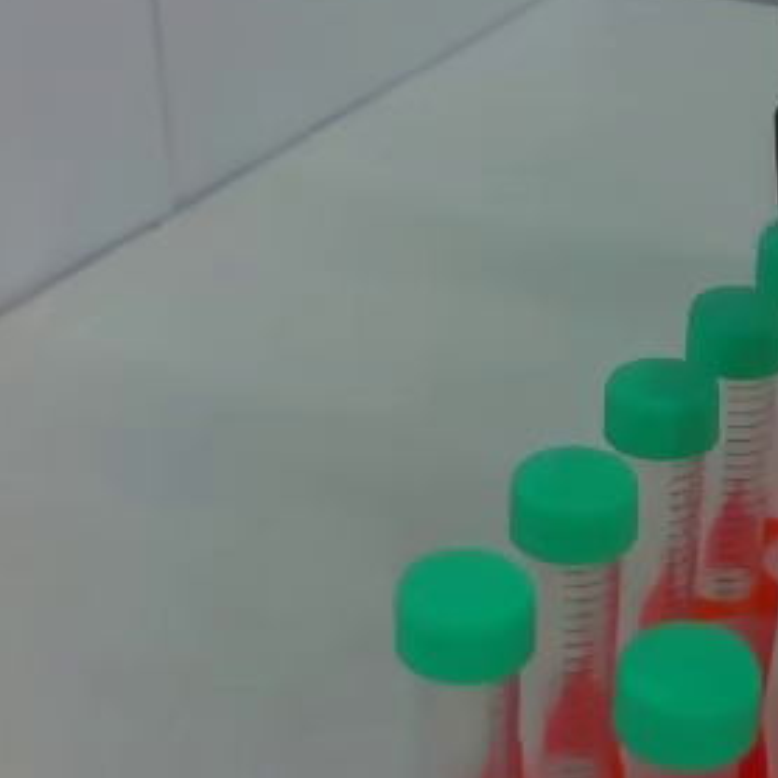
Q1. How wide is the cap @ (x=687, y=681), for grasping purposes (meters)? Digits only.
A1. 0.019

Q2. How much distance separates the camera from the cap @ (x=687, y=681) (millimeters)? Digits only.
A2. 231

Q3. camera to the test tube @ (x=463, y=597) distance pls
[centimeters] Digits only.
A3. 24.5

